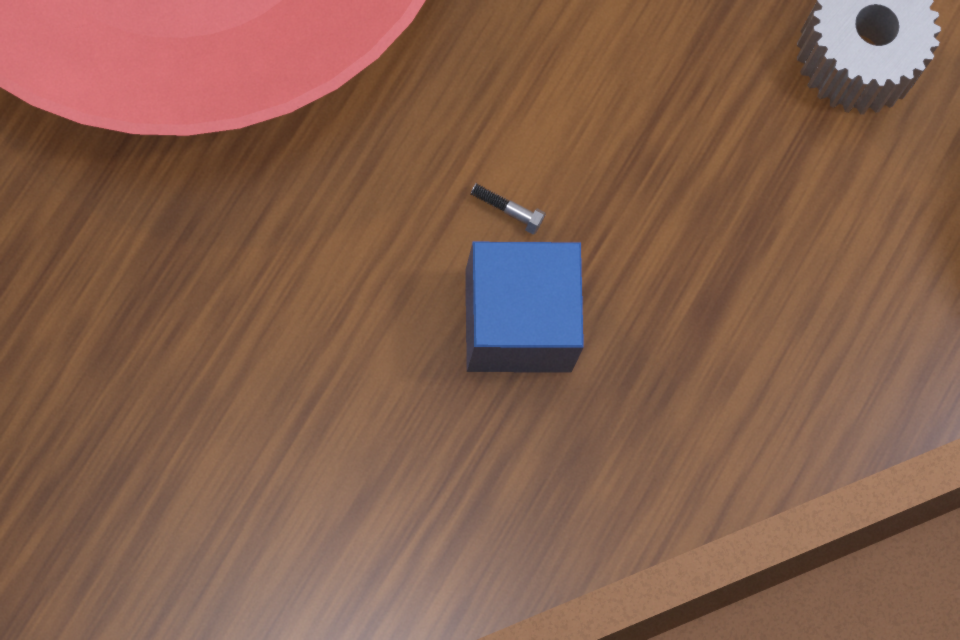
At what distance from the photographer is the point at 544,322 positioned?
62.0cm

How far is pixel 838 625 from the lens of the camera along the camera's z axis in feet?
2.071

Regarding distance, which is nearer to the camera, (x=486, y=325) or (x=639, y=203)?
(x=486, y=325)

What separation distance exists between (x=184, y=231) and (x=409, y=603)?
0.385ft

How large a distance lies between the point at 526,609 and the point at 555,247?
9.5cm

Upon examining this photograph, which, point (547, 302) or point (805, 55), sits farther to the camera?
point (805, 55)

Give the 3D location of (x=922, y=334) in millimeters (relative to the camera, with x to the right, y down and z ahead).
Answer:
(121, 4, 657)

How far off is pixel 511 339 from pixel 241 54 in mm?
111

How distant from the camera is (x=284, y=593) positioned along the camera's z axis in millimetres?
625

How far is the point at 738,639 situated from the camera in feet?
2.061

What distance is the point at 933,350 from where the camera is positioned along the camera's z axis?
0.656 meters

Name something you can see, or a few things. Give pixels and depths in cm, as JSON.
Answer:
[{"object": "block", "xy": [523, 306], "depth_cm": 62.1}]

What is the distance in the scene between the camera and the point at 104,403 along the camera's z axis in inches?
24.98

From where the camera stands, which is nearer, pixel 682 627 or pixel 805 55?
pixel 682 627

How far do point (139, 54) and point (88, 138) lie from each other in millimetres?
27

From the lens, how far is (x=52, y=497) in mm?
627

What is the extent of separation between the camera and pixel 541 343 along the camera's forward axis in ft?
2.029

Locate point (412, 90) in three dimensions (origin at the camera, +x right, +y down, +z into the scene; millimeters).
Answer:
(-19, -63, 663)
